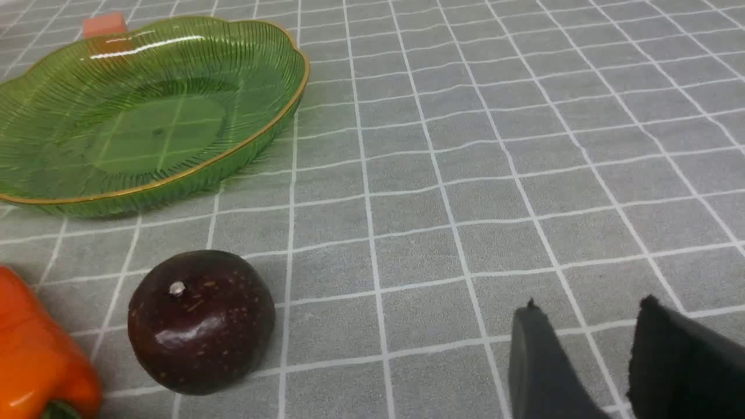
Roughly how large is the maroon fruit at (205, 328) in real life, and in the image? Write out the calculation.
Real span ≈ 6.3 cm
Endpoints: (164, 261), (236, 379)
Apparent span = √((236 - 164)² + (379 - 261)²) = 138 px
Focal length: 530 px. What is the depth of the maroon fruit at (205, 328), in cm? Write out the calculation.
Depth = focal length × real span / apparent span = 530 × 6.3 / 138 = 24.2 cm
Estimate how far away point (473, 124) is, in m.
0.394
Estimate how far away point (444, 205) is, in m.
0.331
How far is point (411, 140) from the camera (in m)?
0.386
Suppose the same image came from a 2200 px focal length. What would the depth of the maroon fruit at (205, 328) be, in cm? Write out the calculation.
Depth = focal length × real span / apparent span = 2200 × 6.3 / 138 = 100.4 cm
